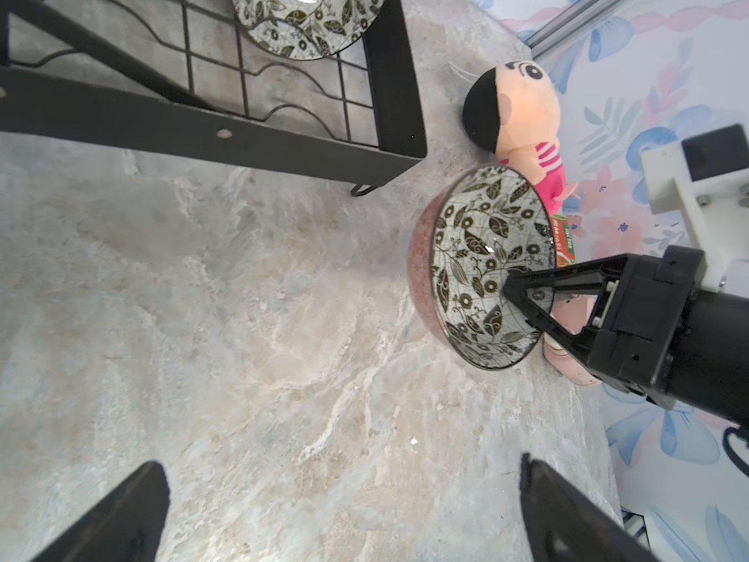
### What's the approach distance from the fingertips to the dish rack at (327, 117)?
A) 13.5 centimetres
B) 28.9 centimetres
B

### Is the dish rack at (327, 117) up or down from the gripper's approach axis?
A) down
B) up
B

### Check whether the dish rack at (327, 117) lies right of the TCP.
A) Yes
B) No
B

